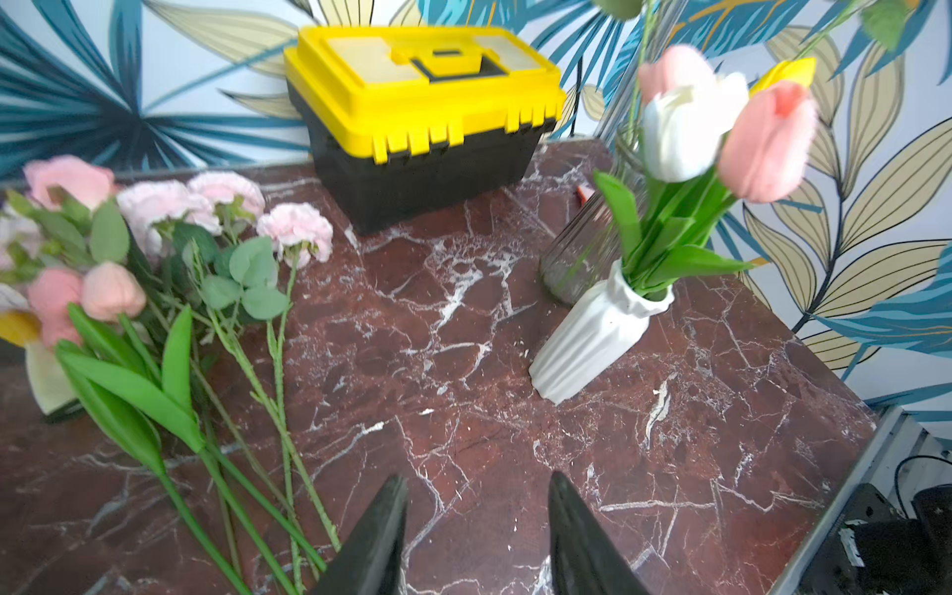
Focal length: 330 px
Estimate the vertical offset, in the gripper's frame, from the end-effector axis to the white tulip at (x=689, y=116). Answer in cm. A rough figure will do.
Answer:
9 centimetres up
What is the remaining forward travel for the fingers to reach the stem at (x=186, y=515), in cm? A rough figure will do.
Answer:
9 centimetres
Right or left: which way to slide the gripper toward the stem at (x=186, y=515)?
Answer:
left
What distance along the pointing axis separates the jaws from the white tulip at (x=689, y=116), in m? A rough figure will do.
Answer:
0.11 metres
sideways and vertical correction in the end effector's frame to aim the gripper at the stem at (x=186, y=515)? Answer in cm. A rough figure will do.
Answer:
22 centimetres left and 16 centimetres down
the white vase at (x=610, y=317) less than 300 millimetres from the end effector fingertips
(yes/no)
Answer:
yes
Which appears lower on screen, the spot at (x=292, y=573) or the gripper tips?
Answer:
the spot at (x=292, y=573)
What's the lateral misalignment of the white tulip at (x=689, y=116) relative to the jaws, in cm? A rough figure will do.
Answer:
10 centimetres right
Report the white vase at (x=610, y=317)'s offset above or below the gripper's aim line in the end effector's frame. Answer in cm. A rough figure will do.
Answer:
5 centimetres down
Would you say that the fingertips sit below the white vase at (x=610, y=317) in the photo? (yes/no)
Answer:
yes
